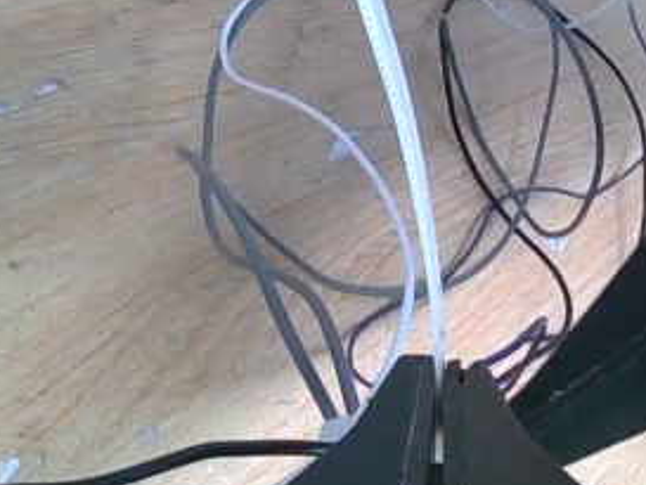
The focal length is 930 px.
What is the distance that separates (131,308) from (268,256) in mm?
52

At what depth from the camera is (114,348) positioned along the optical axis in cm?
28.2

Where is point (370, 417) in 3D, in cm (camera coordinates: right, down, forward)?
(0.6, 2.1, 11.2)

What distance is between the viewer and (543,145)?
1.336 feet

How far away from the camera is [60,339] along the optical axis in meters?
0.274

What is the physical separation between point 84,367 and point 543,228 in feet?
0.683

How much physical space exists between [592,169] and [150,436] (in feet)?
0.809

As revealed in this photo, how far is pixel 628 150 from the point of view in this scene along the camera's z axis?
0.444m

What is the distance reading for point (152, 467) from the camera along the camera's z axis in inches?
11.03

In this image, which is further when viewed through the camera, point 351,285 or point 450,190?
point 450,190

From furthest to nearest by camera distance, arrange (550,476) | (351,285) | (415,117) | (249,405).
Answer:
(415,117) → (351,285) → (249,405) → (550,476)

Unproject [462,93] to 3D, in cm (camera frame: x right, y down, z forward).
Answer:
(5.9, -6.2, 38.7)

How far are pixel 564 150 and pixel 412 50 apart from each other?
9.1cm

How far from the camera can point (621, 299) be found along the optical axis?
0.182 m

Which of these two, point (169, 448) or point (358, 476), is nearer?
point (358, 476)

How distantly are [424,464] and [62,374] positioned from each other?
0.195m

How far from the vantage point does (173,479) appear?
282mm

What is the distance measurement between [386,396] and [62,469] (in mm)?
171

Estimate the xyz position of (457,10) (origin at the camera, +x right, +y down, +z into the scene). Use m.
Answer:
(0.058, -0.099, 0.396)

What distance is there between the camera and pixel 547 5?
0.431 meters

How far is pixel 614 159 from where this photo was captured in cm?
43.5

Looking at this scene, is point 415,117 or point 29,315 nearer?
point 29,315

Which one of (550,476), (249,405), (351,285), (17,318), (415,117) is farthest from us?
(415,117)
